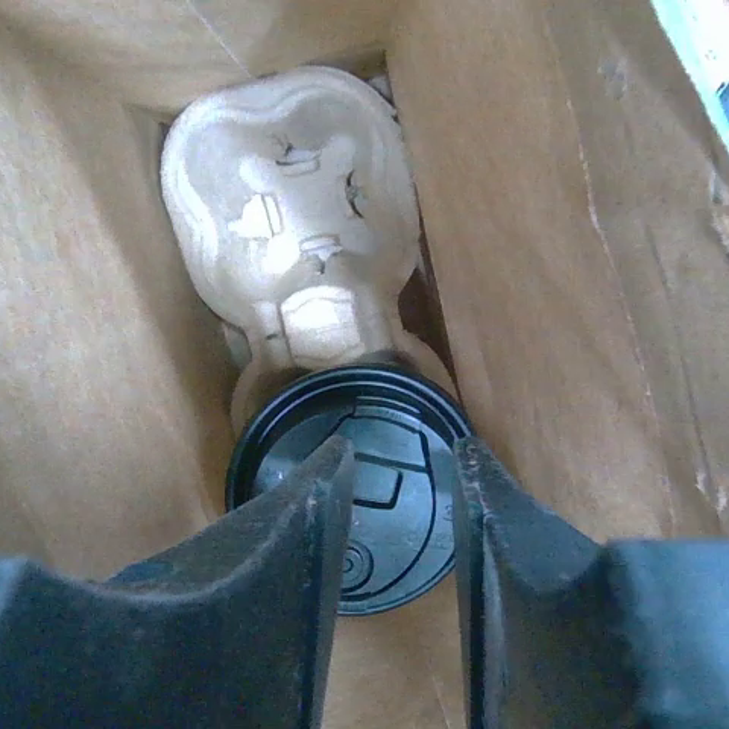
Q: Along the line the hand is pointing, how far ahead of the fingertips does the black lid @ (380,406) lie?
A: 4 cm.
